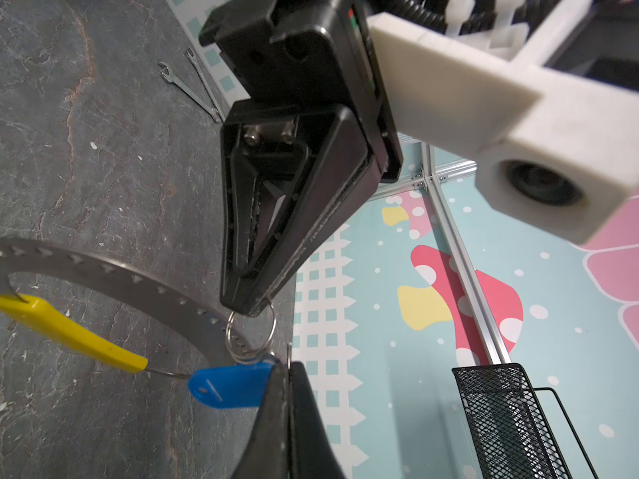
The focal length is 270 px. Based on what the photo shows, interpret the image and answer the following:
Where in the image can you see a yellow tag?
(69, 331)

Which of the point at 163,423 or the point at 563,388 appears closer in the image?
the point at 163,423

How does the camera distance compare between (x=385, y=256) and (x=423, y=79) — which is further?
(x=385, y=256)

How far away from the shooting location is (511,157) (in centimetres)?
7.7

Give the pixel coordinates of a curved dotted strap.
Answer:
[110, 274]

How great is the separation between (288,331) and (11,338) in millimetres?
517

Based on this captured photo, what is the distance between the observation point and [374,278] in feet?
2.43

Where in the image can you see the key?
(231,385)

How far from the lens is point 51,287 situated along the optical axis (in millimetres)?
217

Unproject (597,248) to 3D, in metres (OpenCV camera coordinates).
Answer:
(0.564, 0.016, 0.627)

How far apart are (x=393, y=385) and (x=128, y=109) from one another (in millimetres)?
660

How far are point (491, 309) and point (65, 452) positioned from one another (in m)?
0.71

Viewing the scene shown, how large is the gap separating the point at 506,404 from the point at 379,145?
445mm

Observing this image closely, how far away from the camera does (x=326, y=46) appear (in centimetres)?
7.7

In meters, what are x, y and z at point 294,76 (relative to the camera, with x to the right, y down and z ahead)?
(-0.009, -0.052, 0.089)

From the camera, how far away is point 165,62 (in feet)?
1.33

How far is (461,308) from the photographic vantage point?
63.9 centimetres

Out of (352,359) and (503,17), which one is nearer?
(503,17)

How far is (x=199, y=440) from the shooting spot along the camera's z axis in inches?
13.65

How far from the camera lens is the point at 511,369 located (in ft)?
1.32
